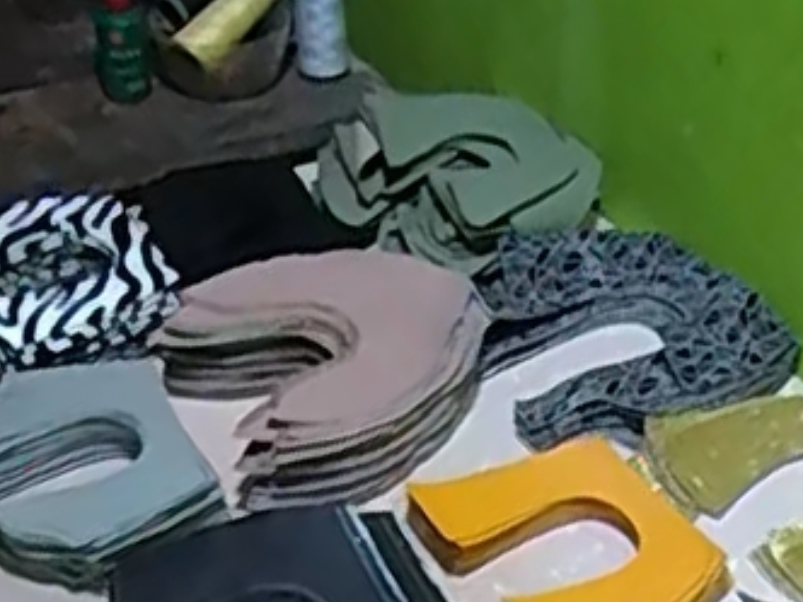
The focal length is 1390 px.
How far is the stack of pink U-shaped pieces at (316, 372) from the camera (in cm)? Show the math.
Edge pixels: (152, 340), (484, 340)
Physical span ~ 20.6 cm
Span in the image = 484 - 152 = 332 px
Depth = focal length * physical span / span in the image = 1390 * 20.6 / 332 = 86.2 cm
